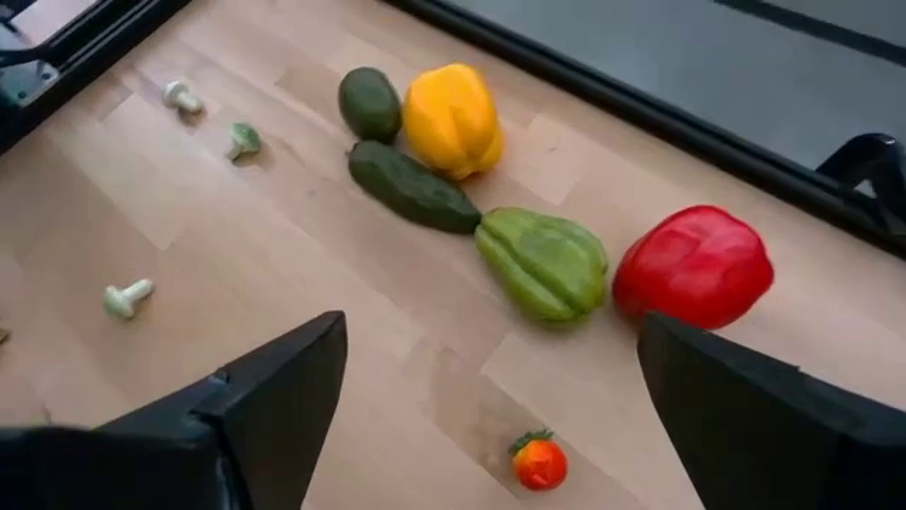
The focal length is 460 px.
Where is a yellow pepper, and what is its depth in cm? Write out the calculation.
Position in the image: (452, 119)
Edges: (432, 70), (468, 176)
Size in pixels = √((468 − 432)² + (176 − 70)²) = 112 px
Physical size ≈ 8.6 cm
Distance from the camera = focal length × physical size ÷ size in pixels = 460 × 8.6 ÷ 112 = 35.3 cm
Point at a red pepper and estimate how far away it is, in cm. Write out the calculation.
Position in the image: (692, 267)
Edges: (626, 253), (773, 278)
Size in pixels = √((773 − 626)² + (278 − 253)²) = 149 px
Physical size ≈ 8.9 cm
Distance from the camera = focal length × physical size ÷ size in pixels = 460 × 8.9 ÷ 149 = 27.5 cm
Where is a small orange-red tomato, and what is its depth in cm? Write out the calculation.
Position in the image: (538, 463)
Edges: (515, 473), (560, 451)
Size in pixels = √((560 − 515)² + (473 − 451)²) = 50 px
Physical size ≈ 3.1 cm
Distance from the camera = focal length × physical size ÷ size in pixels = 460 × 3.1 ÷ 50 = 28.5 cm
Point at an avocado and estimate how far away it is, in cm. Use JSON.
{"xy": [370, 104], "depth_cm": 38.7}
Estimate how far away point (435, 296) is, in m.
0.359
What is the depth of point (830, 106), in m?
1.310
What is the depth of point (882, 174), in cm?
31.9
